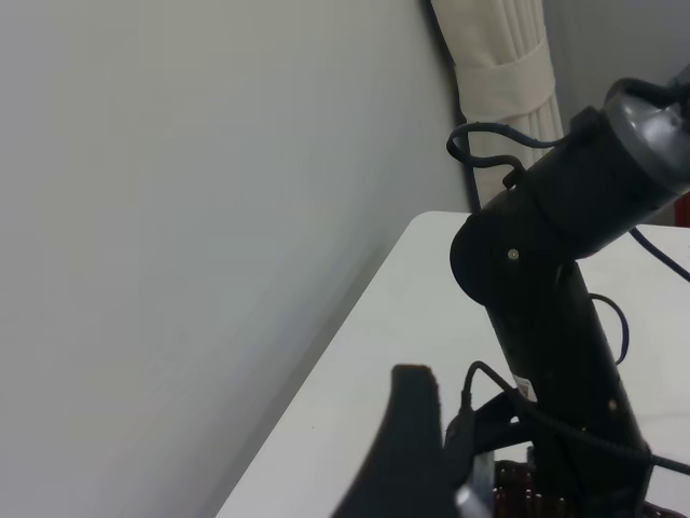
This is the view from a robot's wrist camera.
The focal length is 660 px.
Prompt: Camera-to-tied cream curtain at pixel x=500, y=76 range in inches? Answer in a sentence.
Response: From the lens, the tied cream curtain at pixel x=500, y=76 is about 52.0 inches away.

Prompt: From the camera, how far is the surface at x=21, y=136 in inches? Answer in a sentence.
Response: The camera is separated from the surface at x=21, y=136 by 24.5 inches.

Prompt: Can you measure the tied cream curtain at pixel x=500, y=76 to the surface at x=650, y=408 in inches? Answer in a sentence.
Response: The distance from the tied cream curtain at pixel x=500, y=76 to the surface at x=650, y=408 is 33.0 inches.

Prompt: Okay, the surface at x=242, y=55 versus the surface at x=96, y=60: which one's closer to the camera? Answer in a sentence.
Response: Between the surface at x=242, y=55 and the surface at x=96, y=60, the one more in the foreground is the surface at x=96, y=60.

